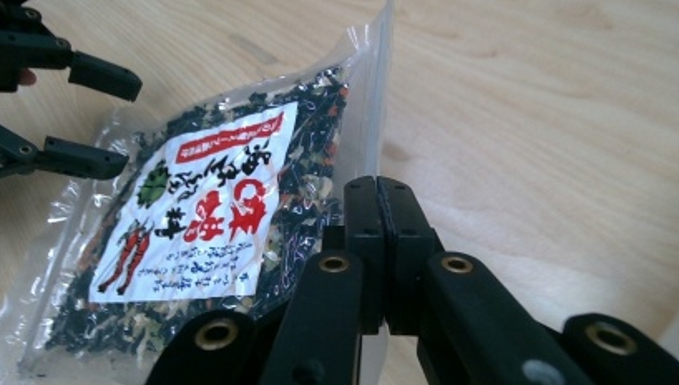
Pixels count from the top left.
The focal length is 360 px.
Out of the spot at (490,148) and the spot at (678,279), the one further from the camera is the spot at (490,148).
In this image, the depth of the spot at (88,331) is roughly 19 cm.
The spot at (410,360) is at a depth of 17 cm.
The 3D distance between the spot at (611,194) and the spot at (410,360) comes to 13 cm.
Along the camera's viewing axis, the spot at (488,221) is 19 cm out.
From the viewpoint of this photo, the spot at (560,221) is 18 cm away.
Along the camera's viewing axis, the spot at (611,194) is 18 cm out.
